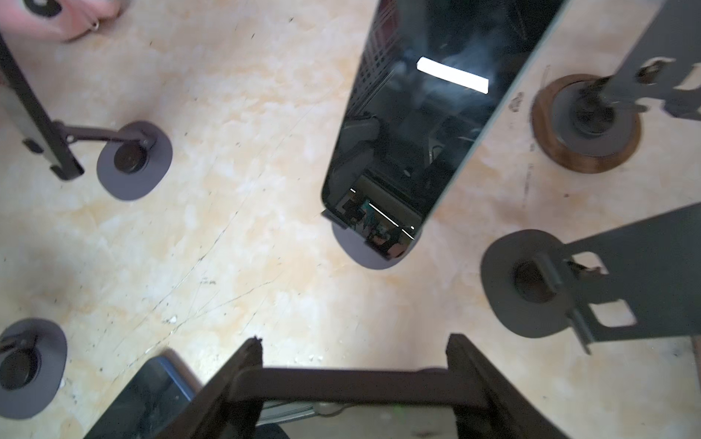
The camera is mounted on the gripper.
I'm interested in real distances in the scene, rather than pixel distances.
Checking: how far is point (x=599, y=42) from point (x=524, y=307)?
Straight line: 264 mm.
Depth estimate for point (x=369, y=351), please.
Approximately 220 mm.
Measure point (x=399, y=263) to point (x=321, y=71), straight line.
It comes to 211 mm.
How far does the camera sit from point (x=321, y=71)?
Looks like 273 mm.
Depth-wise, which is further back, point (x=422, y=121) or point (x=599, y=42)?
Point (x=599, y=42).
Depth ordering question: point (x=601, y=244) in front of point (x=399, y=263) relative to the camera? Yes or no?
yes
For the log: distance between point (x=422, y=121) and point (x=601, y=244)?
Straight line: 126 mm.
